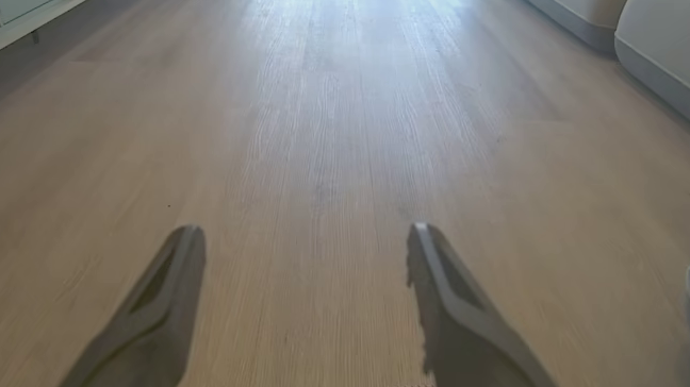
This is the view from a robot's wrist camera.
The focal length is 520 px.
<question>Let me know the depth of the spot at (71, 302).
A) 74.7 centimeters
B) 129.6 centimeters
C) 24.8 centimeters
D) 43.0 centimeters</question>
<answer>A) 74.7 centimeters</answer>
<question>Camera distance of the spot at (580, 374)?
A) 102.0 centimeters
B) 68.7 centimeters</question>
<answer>B) 68.7 centimeters</answer>
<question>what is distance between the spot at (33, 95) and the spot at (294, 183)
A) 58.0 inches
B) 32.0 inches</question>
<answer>B) 32.0 inches</answer>
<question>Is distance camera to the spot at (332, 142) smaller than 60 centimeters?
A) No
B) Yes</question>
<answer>A) No</answer>
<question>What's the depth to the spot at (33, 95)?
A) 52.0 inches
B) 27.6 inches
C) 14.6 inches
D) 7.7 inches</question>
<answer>A) 52.0 inches</answer>
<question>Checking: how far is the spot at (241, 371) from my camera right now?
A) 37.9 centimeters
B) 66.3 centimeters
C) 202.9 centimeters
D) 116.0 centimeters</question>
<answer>B) 66.3 centimeters</answer>
